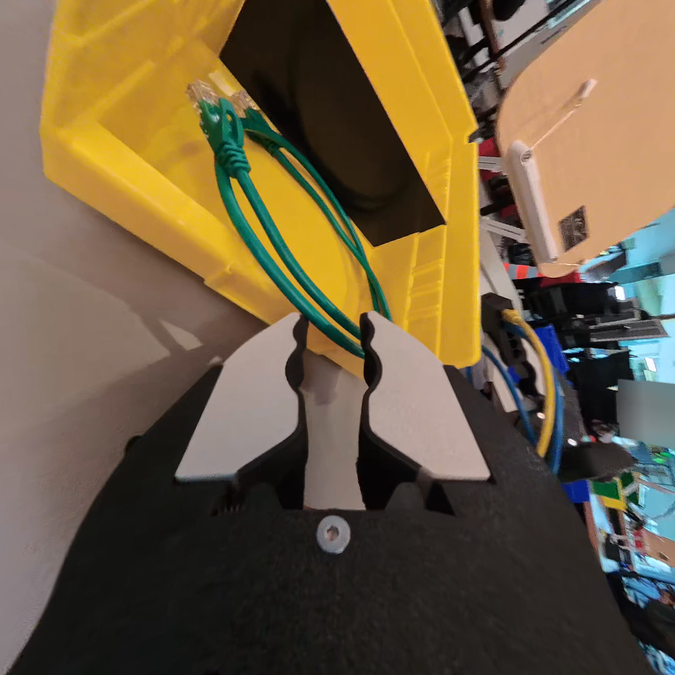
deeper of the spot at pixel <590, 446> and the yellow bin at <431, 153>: The yellow bin at <431, 153>.
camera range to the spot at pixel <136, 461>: 65 mm.
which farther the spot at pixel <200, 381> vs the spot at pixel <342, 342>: The spot at pixel <342, 342>.
